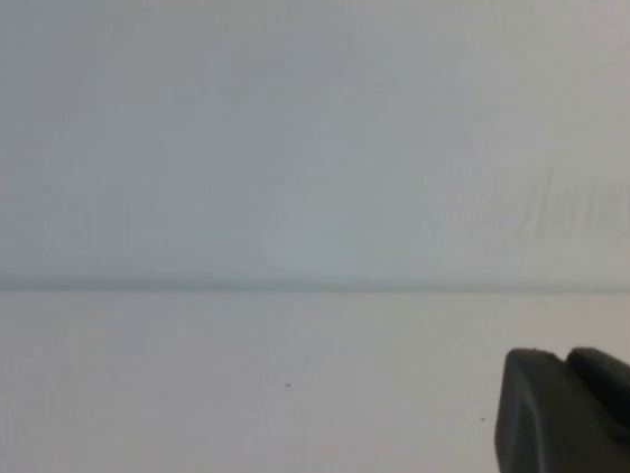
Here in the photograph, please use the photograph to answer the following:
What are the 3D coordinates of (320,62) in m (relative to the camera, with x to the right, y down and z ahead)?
(0.005, -0.172, 0.679)

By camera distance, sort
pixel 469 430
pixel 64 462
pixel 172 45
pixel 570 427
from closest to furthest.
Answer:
1. pixel 570 427
2. pixel 64 462
3. pixel 469 430
4. pixel 172 45

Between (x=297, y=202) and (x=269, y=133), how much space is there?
0.263 feet

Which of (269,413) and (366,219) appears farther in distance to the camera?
(366,219)

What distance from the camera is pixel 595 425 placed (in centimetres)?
8.4

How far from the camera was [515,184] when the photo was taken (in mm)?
741

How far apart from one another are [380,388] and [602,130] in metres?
0.377

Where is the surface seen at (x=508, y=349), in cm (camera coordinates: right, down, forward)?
(18.4, 10.8, 65.2)

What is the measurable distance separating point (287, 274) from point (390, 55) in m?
0.258

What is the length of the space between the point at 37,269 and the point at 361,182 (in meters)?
0.369

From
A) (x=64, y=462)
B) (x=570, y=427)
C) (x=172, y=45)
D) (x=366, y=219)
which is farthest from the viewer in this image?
(x=366, y=219)

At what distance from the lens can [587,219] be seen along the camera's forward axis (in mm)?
762

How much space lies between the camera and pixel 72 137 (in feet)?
2.282

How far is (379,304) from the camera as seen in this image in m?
0.741

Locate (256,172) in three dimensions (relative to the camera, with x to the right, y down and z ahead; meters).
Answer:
(-0.062, -0.068, 0.720)

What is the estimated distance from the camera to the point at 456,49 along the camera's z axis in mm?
684

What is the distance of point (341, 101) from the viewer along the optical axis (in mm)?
696

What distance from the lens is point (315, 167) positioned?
0.721 metres

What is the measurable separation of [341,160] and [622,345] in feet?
1.095

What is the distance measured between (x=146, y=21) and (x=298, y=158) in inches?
7.79

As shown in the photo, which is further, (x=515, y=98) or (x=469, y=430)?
(x=515, y=98)

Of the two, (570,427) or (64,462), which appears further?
(64,462)

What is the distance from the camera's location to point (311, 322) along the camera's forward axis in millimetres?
682
